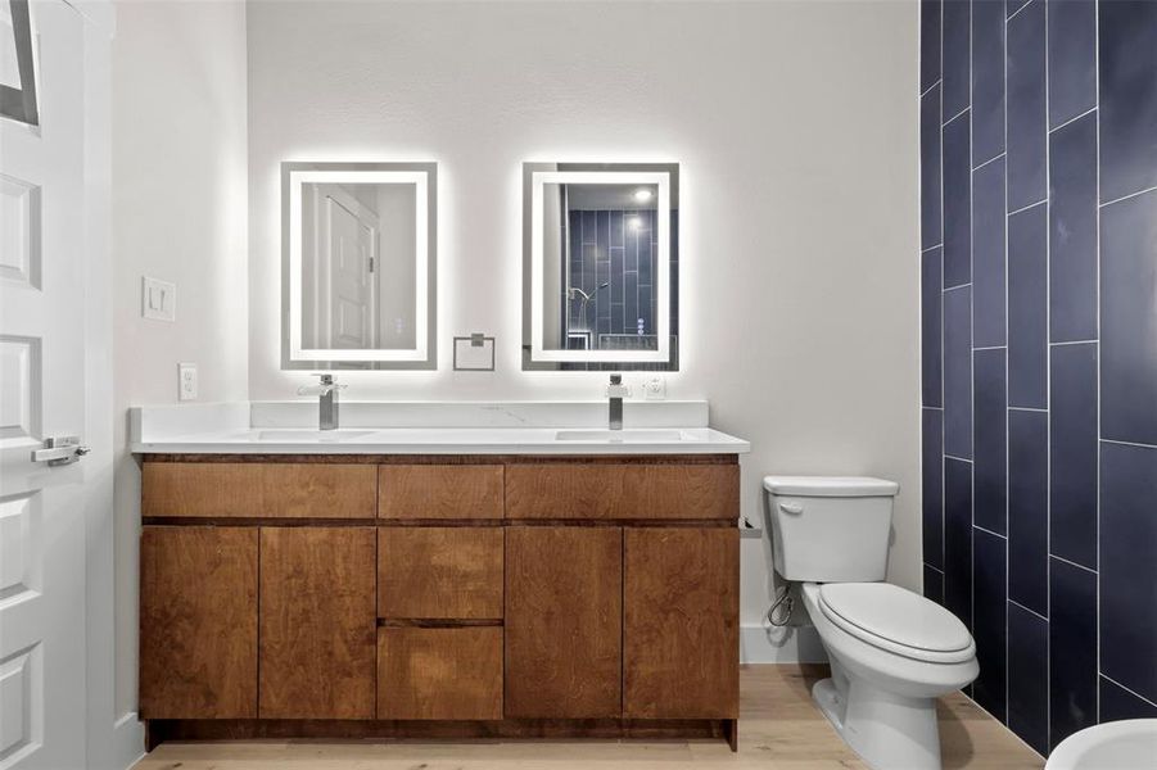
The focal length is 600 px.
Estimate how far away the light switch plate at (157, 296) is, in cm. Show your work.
Edges: (158, 278), (158, 320)
Real size ≈ 11.5 cm
Size in pixels = 320 − 278 = 42 px
Distance from the camera = focal length × real size / size in pixels = 600 × 11.5 / 42 = 164.3 cm
